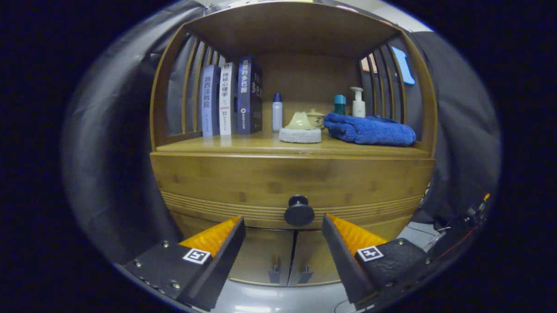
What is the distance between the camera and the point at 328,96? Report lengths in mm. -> Around 497 mm.
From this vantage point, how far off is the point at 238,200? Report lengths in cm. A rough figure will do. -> Around 22 cm.
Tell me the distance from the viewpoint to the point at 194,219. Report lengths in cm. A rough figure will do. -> 23 cm.
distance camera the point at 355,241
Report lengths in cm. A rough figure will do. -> The depth is 8 cm.
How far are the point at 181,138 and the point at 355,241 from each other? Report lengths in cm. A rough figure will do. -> Around 38 cm.
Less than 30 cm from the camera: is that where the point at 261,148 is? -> yes
